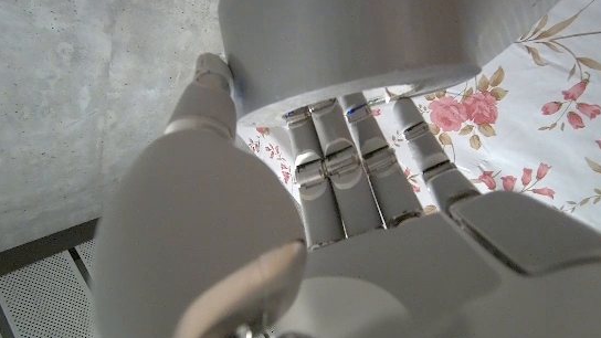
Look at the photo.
1. Estimate how far the surface at (527, 48) lies from the surface at (34, 230) in the physical scene. Tell me briefly.
Straight line: 1430 mm.
2. Estimate the distance between the camera and the surface at (331, 155). Tell me briefly.
111 mm from the camera.
3. Distance between the surface at (586, 55) and the surface at (331, 155) please
Tell me briefly.
Roughly 442 mm.
4. Find the depth of the surface at (34, 230). Answer in a sentence.
It's roughly 906 mm from the lens.
5. Looking at this photo, what's the depth of the surface at (586, 55)? Tell me briefly.
314 mm.
